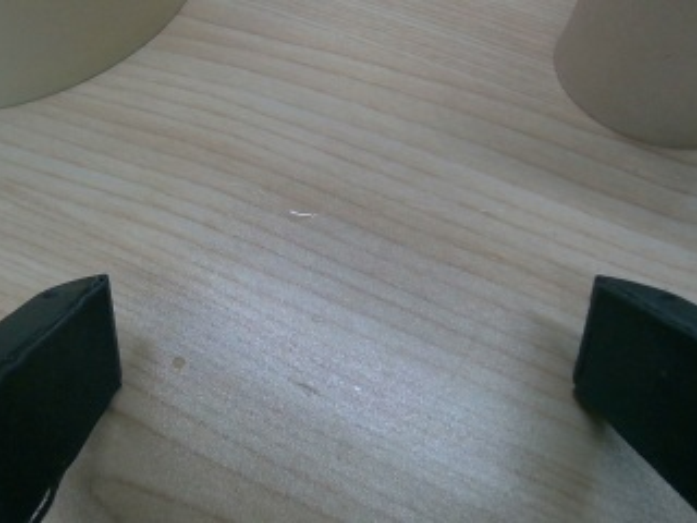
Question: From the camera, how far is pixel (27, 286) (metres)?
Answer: 0.099

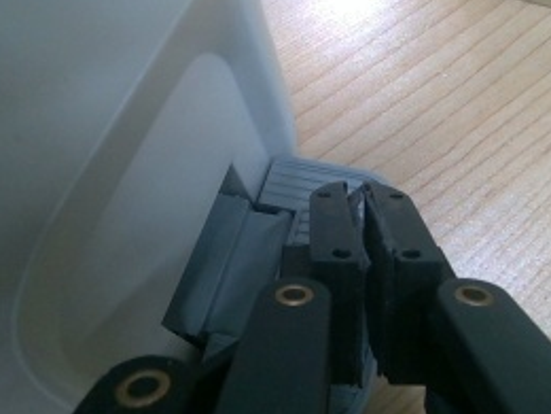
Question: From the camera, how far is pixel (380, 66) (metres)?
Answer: 0.161

